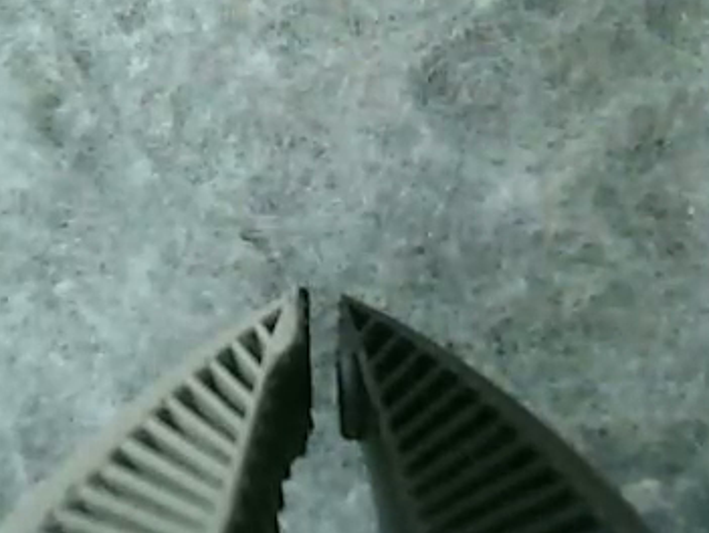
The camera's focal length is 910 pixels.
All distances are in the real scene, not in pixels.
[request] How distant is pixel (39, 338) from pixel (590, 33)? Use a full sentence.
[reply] The straight-line distance between pixel (590, 33) and pixel (39, 338) is 10.2 cm.
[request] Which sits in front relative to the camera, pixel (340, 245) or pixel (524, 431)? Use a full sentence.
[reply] Between pixel (340, 245) and pixel (524, 431), the lens is nearest to pixel (524, 431).
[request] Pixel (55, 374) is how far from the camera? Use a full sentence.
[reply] Pixel (55, 374) lies at roughly 14.6 cm from the camera.
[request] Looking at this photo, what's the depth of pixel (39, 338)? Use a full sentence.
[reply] In this image, the depth of pixel (39, 338) is roughly 14.7 cm.
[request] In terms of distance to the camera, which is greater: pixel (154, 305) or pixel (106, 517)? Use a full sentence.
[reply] Between pixel (154, 305) and pixel (106, 517), the object deeper in the scene is pixel (154, 305).
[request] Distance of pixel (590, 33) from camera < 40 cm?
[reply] Yes.
